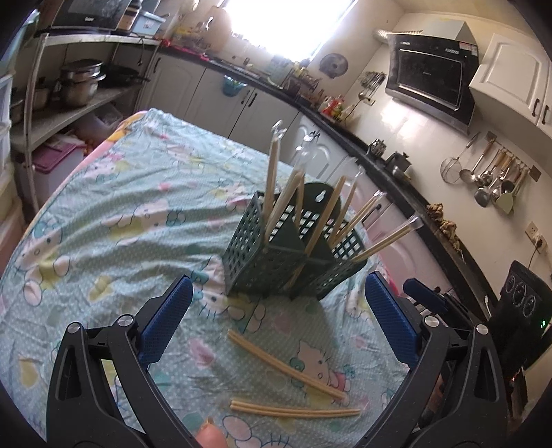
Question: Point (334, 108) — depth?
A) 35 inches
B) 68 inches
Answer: B)

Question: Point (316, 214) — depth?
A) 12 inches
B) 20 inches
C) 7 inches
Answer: A)

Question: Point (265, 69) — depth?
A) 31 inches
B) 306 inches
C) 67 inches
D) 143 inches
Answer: C)

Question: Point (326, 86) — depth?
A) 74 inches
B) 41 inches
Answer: A)

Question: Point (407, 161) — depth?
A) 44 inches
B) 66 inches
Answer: A)

